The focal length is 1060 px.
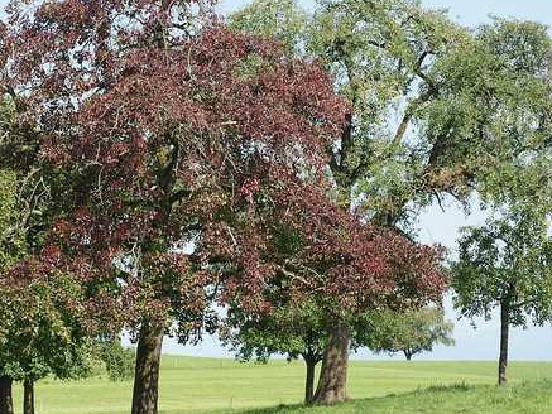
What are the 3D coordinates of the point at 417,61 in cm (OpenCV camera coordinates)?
(684, -707, 5176)

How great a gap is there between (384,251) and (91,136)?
430 inches

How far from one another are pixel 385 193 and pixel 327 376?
32.8ft

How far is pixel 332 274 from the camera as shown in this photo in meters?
35.1

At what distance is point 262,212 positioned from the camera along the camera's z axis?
114 feet

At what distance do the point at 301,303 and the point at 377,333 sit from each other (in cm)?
2793

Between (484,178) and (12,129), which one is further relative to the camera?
(484,178)

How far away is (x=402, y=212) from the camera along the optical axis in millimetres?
49687

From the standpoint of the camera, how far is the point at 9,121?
114 feet

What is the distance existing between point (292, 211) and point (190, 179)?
4.20 meters

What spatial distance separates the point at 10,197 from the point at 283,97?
9398mm

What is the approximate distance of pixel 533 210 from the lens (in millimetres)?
50945

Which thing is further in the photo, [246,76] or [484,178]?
[484,178]

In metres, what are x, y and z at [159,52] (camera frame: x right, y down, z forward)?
(-3.76, -5.01, 34.04)

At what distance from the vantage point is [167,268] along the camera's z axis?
109ft

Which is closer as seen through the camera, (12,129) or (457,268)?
(12,129)

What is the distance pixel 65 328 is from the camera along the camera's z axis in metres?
31.5

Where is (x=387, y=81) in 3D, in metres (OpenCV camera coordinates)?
(5.14, -5.84, 49.51)

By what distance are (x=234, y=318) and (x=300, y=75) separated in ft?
28.0

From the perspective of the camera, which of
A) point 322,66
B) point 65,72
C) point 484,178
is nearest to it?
point 65,72

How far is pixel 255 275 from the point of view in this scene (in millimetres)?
32918

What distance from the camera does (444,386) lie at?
49845mm

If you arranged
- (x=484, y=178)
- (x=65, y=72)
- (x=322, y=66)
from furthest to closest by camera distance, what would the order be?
(x=484, y=178), (x=322, y=66), (x=65, y=72)
